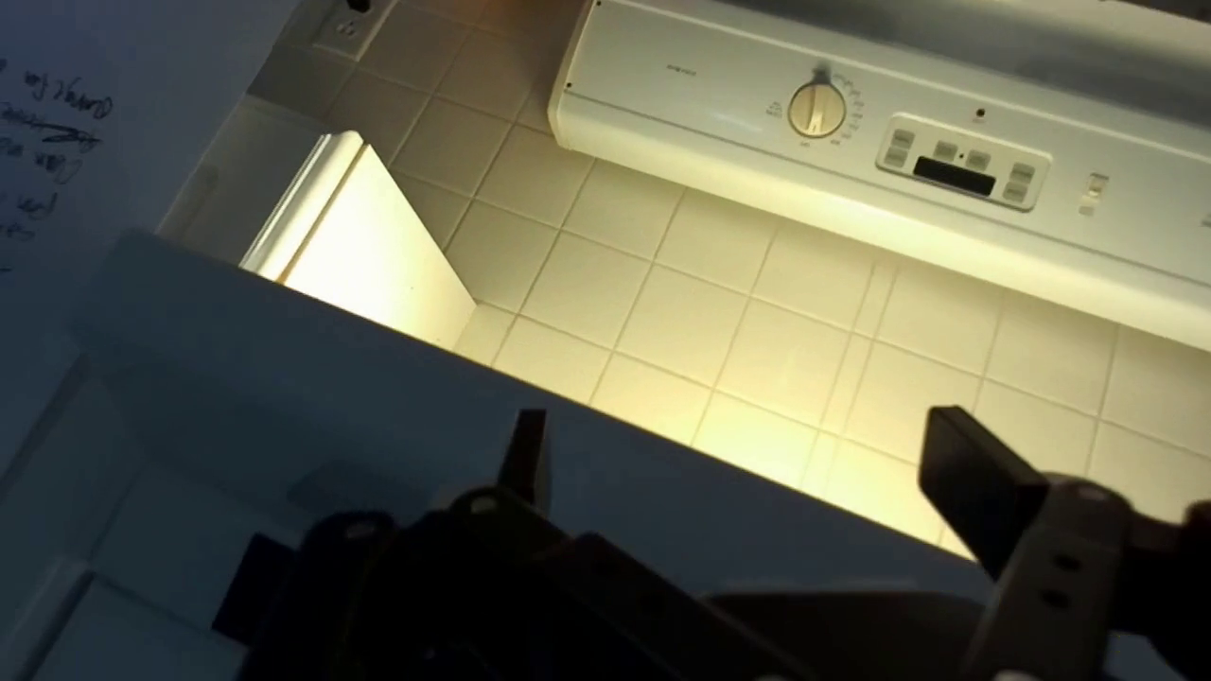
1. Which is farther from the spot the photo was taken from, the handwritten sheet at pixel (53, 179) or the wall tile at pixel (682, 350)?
The wall tile.
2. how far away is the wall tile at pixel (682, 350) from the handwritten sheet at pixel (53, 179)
55.8 centimeters.
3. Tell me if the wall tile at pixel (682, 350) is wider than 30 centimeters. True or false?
False.
